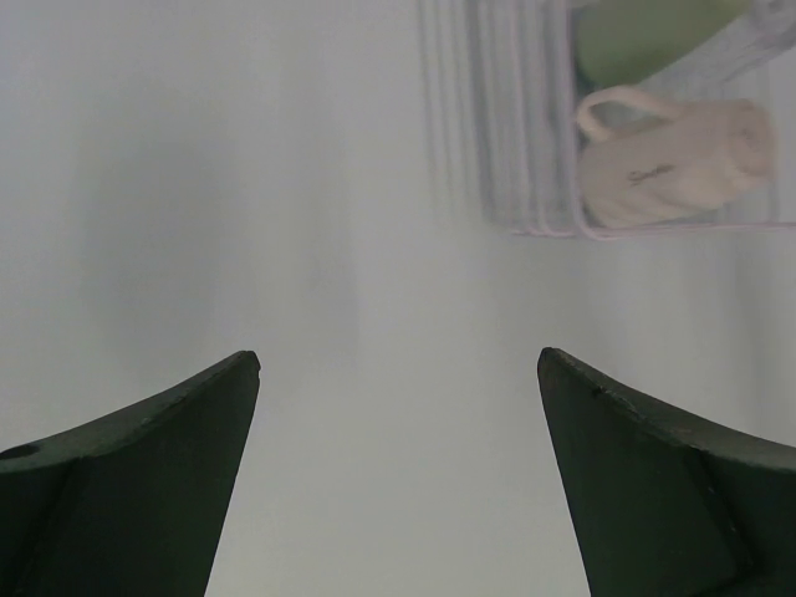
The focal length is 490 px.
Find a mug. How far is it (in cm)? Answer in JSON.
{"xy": [675, 164], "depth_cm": 33.5}
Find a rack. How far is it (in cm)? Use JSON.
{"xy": [499, 71], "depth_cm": 40.3}
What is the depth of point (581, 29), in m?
0.403
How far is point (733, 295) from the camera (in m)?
0.498
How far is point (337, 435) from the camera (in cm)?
34.7
